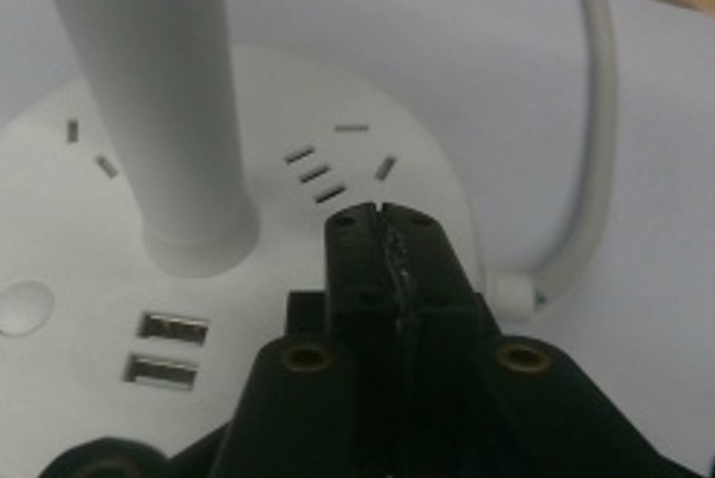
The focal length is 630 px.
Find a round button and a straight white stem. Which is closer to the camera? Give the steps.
Round button: at (21, 308), depth ≈ 12.3 cm
Straight white stem: at (137, 53), depth ≈ 8.2 cm
Depths: 8.2 < 12.3
Closer: straight white stem
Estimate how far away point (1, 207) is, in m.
0.135
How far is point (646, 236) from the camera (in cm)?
16.8
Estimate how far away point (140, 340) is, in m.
0.119
